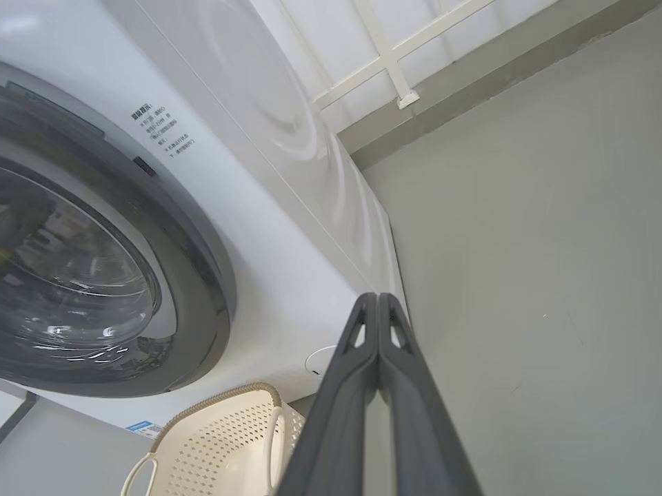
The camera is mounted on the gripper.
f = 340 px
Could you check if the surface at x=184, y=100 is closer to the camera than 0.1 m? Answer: nope
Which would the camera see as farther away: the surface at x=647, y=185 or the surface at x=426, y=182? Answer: surface at x=426, y=182
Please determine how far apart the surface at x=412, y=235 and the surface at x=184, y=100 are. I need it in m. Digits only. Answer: 0.533
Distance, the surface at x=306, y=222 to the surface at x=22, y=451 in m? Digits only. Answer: 1.494
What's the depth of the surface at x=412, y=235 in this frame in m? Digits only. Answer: 0.717
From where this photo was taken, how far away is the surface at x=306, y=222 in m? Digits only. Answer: 0.376
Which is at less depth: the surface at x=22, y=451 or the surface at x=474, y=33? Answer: surface at x=474, y=33
